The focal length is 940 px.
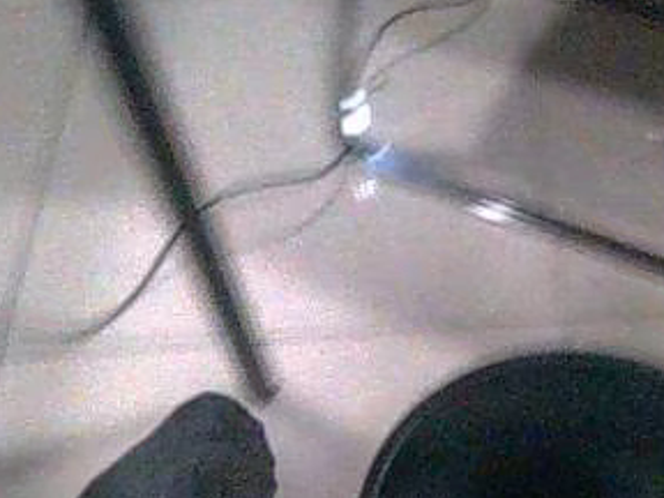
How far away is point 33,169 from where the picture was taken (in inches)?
41.43

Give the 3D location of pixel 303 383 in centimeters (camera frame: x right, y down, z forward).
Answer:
(-2.6, 12.4, 85.9)

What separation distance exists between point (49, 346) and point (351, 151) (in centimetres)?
35.8

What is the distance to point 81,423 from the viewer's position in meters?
0.861

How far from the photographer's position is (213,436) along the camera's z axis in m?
0.089

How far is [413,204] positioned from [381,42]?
24.6 cm

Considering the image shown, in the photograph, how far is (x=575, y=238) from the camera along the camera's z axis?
36.10 inches

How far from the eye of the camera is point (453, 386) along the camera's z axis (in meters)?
0.543

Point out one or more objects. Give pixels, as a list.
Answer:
- thin cable (268,185)

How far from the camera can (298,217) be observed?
980 millimetres

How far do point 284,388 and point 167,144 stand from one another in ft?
1.083

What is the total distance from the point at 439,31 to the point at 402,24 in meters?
0.045

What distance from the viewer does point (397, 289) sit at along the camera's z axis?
91.0 cm

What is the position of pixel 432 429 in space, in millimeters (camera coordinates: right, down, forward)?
(60, 108, 550)

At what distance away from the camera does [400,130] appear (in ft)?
3.390
